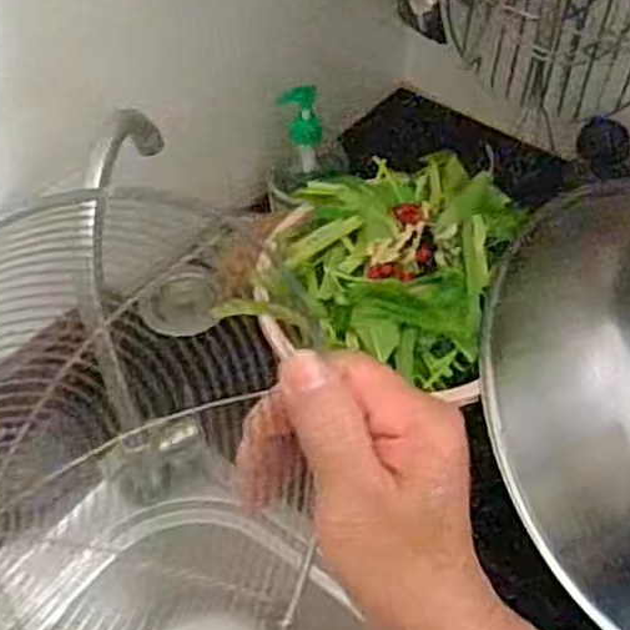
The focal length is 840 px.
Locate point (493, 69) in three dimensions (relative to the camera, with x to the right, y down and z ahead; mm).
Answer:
(195, -268, 878)

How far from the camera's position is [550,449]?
58.3cm

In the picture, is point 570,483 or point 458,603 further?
point 570,483

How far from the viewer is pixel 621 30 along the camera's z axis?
76.3 cm

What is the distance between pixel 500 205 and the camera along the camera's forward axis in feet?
2.232

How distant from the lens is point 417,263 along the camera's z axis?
24.59 inches

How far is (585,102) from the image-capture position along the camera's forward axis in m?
0.836

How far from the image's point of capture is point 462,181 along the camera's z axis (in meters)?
0.701

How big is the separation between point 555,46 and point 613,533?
1.613 feet

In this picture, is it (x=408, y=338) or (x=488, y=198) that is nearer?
(x=408, y=338)

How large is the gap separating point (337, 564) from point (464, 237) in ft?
1.274

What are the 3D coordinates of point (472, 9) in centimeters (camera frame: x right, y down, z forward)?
(16.7, -32.4, 84.9)

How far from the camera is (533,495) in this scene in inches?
22.85

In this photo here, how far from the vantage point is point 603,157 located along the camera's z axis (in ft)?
2.817

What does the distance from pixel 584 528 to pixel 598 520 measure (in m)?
0.011

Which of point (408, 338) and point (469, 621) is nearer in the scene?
point (469, 621)

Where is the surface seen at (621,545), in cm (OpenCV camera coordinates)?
(20.9, 15.6, 56.9)

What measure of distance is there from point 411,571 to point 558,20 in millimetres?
665

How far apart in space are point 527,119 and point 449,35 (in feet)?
0.413

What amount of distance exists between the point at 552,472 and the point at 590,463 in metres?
0.027

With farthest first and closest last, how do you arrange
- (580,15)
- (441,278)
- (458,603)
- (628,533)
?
1. (580,15)
2. (441,278)
3. (628,533)
4. (458,603)

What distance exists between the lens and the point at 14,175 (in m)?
0.661

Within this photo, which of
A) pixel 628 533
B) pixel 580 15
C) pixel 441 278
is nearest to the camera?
pixel 628 533
